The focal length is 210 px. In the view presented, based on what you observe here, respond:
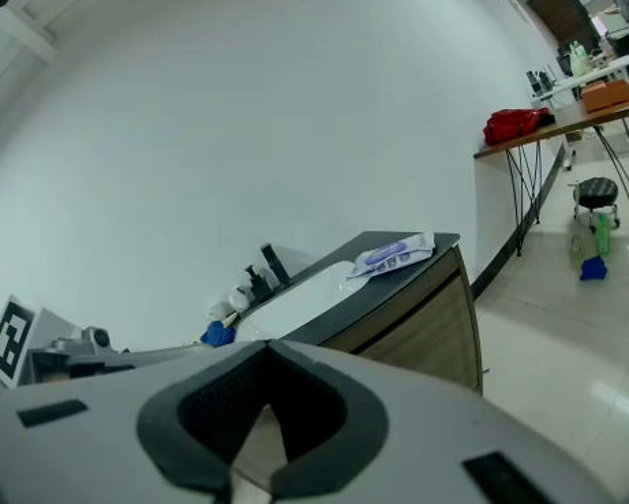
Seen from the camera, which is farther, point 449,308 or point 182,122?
point 182,122

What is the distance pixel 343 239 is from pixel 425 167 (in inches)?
23.01

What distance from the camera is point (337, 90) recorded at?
32.75 inches

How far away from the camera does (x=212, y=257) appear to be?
753mm

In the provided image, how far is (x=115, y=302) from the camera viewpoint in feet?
2.13

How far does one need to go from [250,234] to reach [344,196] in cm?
42.9

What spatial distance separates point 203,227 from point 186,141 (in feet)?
1.24

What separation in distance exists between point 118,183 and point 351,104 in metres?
1.13

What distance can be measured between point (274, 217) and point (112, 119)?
0.92 metres

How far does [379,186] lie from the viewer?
0.92 m

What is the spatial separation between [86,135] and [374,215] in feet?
4.70

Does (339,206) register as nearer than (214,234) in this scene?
No

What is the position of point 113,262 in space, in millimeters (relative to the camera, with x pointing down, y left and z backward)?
(59, 860, -634)

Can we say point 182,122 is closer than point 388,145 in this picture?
Yes

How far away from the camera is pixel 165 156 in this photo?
657mm

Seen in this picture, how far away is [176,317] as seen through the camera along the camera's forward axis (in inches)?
28.85

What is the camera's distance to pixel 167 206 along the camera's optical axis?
0.68 metres

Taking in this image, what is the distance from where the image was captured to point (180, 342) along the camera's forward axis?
0.74 meters

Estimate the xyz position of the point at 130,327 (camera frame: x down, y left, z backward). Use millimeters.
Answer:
(363, 815, -677)

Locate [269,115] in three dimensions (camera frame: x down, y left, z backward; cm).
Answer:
(-58.1, 16.9, -75.9)

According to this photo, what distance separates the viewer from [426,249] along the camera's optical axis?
1.455 ft
